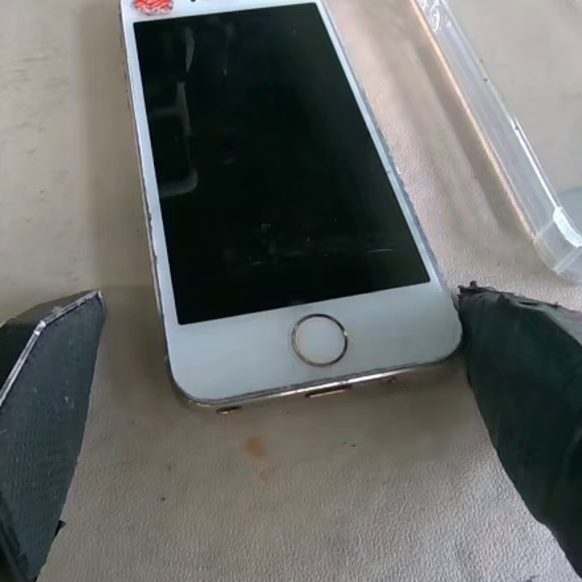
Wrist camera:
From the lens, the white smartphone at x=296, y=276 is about 4.0 in away.
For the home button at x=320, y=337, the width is 0.4 in.
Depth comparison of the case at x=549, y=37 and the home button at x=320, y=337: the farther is the case.
